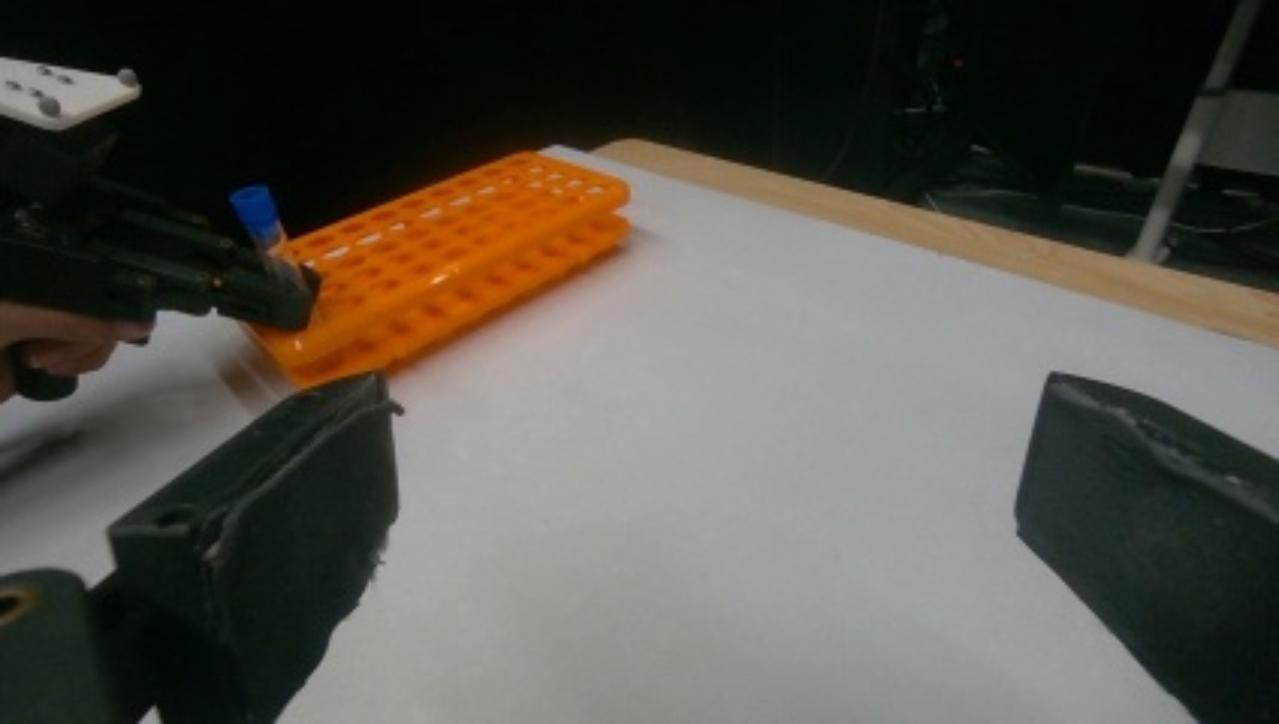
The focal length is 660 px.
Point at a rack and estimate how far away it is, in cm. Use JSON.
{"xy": [453, 251], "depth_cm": 39.0}
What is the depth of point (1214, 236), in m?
1.542
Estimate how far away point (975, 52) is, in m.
1.809
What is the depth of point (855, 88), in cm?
143.5
